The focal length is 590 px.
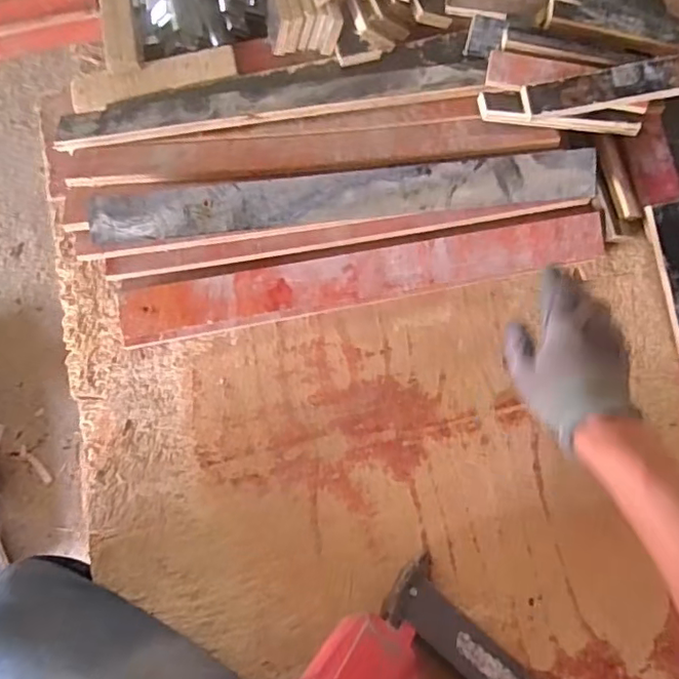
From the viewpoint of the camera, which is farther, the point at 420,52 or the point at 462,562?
the point at 420,52

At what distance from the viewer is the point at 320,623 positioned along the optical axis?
583 millimetres

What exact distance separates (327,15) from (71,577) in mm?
654

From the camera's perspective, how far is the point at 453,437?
2.004 feet

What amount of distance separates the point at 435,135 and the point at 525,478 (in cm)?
37.0

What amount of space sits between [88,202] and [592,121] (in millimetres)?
522

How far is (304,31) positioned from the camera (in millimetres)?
665

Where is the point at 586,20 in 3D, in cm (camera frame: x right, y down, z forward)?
(27.4, -35.5, 63.1)

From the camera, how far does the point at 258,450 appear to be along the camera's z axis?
0.61 meters

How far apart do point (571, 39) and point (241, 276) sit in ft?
1.44

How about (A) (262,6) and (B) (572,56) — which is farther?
(A) (262,6)

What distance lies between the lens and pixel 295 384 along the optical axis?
0.62m

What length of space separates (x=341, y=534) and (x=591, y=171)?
447 mm

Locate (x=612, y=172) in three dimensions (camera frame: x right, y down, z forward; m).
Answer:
(0.297, -0.181, 0.624)

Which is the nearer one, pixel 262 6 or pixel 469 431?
pixel 469 431

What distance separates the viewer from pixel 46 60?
1500 millimetres

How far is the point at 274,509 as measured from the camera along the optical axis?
601 millimetres

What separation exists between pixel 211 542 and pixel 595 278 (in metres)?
0.50

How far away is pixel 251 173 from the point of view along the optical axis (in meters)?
0.61

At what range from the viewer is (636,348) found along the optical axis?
2.083 feet

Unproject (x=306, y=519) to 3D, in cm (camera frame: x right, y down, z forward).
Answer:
(-3.3, 18.0, 59.9)
